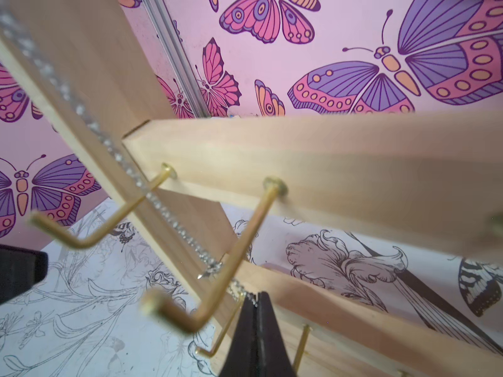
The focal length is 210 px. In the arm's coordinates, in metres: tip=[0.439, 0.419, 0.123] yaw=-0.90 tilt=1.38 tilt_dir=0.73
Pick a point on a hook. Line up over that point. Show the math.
Hook: at (251, 228)
Going straight down, the gripper lands at: (296, 374)
Error right in the picture ≈ 0.016 m (measured in the arm's xy plane; from this camera angle, the point appears left of the landing spot)
Error up in the picture ≈ -0.015 m (measured in the arm's xy plane; from this camera angle, the point appears above the landing spot)
Picture right, in the arm's axes = (cos(yaw), sin(yaw)) = (cos(-0.90), sin(-0.90)) = (0.622, -0.783)
Picture up, in the arm's axes = (-sin(yaw), cos(yaw)) = (0.783, 0.622)
Move = error right · picture right + error up · picture up = 0.016 · (0.622, -0.783) + (-0.015) · (0.783, 0.622) = (-0.002, -0.022) m
Target = tip + move = (0.439, 0.419) + (-0.002, -0.022) = (0.437, 0.397) m
Length of the move = √((-0.002)² + (-0.022)²) = 0.022 m
Already lined up (within 0.02 m)? 0.022 ≥ 0.02, so no
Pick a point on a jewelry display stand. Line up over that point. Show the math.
Jewelry display stand: at (351, 156)
Going straight down, the gripper lands at: (296, 374)
Error right in the picture ≈ 0.038 m
Error up in the picture ≈ -0.011 m (measured in the arm's xy plane; from this camera angle, the point appears above the landing spot)
Picture right, in the arm's axes = (cos(yaw), sin(yaw)) = (cos(-0.90), sin(-0.90)) = (0.622, -0.783)
Picture up, in the arm's axes = (-sin(yaw), cos(yaw)) = (0.783, 0.622)
Move = error right · picture right + error up · picture up = 0.038 · (0.622, -0.783) + (-0.011) · (0.783, 0.622) = (0.015, -0.037) m
Target = tip + move = (0.439, 0.419) + (0.015, -0.037) = (0.454, 0.382) m
Length of the move = √(0.015² + (-0.037)²) = 0.040 m
Already lined up (within 0.02 m)? 0.040 ≥ 0.02, so no
